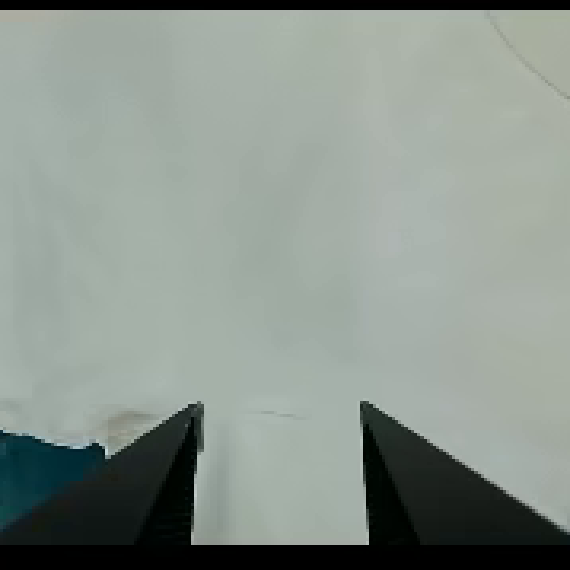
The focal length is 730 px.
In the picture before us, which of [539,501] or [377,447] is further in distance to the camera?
[539,501]

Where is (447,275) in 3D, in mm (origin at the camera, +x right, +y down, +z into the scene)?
(68, -4, 314)

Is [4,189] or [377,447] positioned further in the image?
[4,189]

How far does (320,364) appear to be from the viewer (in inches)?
13.82

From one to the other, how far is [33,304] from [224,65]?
181 mm

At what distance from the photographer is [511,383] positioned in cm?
31.8

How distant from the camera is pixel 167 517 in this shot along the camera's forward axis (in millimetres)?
134

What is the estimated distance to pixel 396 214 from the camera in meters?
0.32

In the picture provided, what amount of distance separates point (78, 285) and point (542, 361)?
9.40 inches

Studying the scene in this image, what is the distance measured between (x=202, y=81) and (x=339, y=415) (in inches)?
6.69

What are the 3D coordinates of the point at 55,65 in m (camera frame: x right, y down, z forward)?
(-0.112, -0.108, 0.357)

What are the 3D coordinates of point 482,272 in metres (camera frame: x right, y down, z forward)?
(0.081, -0.005, 0.308)

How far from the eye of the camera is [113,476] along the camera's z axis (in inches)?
4.87

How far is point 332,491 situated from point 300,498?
0.02 metres

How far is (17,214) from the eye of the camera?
1.290ft

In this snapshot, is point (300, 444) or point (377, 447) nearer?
point (377, 447)

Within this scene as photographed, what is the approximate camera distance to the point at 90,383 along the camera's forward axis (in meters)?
0.41

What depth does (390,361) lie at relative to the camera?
0.34 metres

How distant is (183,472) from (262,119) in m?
0.21

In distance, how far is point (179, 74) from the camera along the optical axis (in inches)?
13.17

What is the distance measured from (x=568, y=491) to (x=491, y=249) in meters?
0.11
